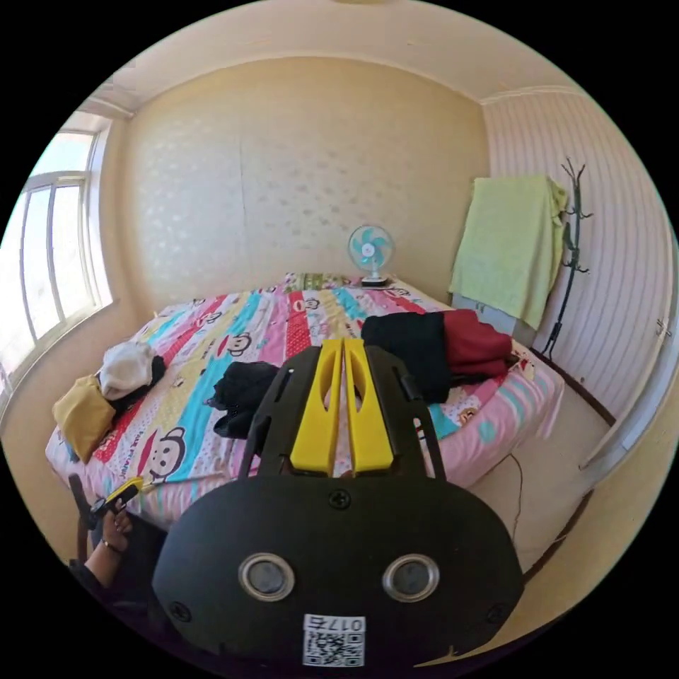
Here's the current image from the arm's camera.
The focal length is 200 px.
* **range to the spot at pixel [190, 233] (meters):** 1.54
* **d(the spot at pixel [455, 378], the spot at pixel [401, 289]) (meters):** 1.27
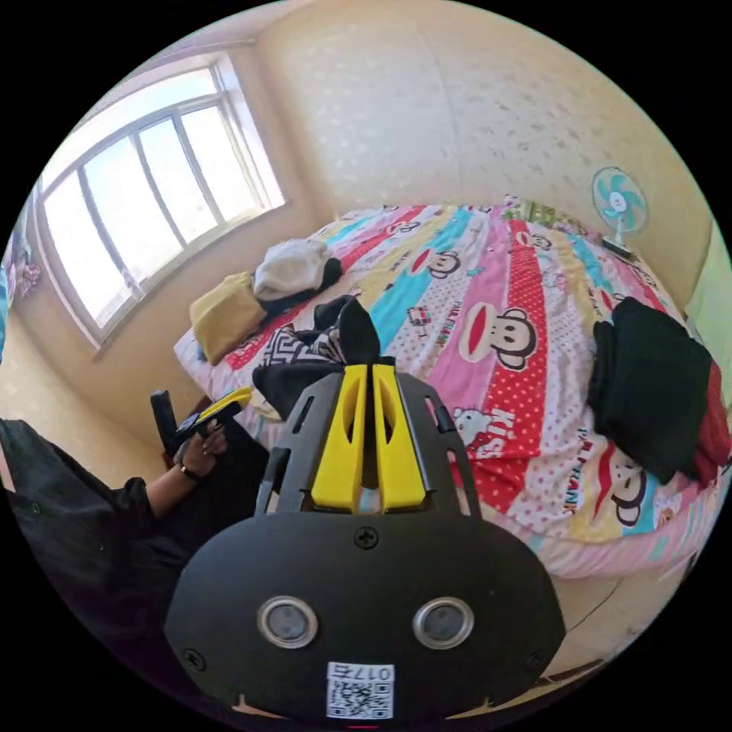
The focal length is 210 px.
* **range to the spot at pixel [267, 538] (meters):** 0.04
* **d(the spot at pixel [213, 205], the spot at pixel [220, 334]) (meters):** 1.75
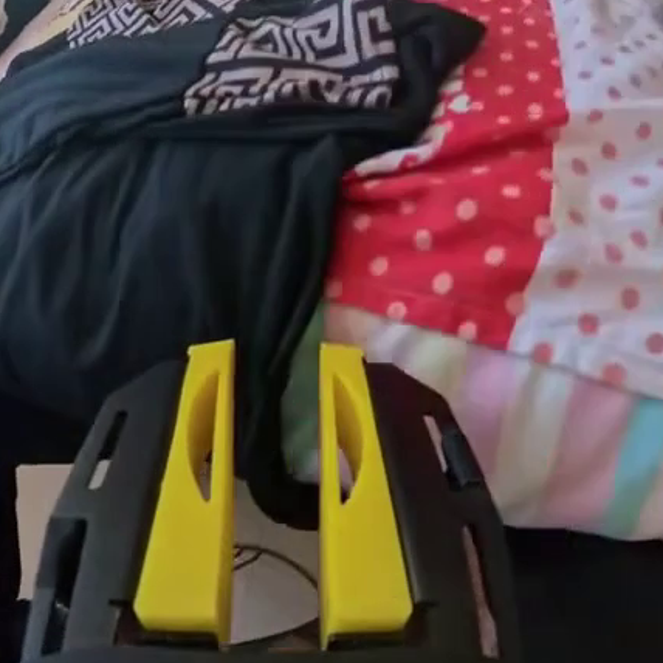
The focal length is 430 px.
* **range to the spot at pixel [541, 380] (meters):** 0.19
* **d(the spot at pixel [110, 603], the spot at pixel [256, 96]) (meters):** 0.29
